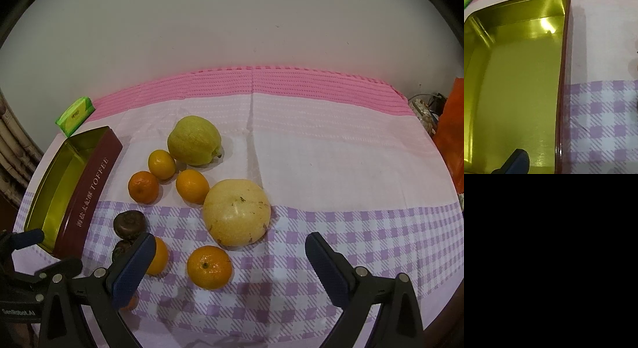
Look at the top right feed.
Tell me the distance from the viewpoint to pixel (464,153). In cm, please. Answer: ~20.7 centimetres
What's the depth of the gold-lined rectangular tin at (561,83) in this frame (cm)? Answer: ~15.6 centimetres
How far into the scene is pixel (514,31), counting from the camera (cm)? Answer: ~27.4 centimetres
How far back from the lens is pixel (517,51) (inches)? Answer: ~9.9 inches
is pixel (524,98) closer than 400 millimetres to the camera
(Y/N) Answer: Y
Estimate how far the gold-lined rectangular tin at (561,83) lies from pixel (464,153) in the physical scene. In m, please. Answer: ~0.168 metres
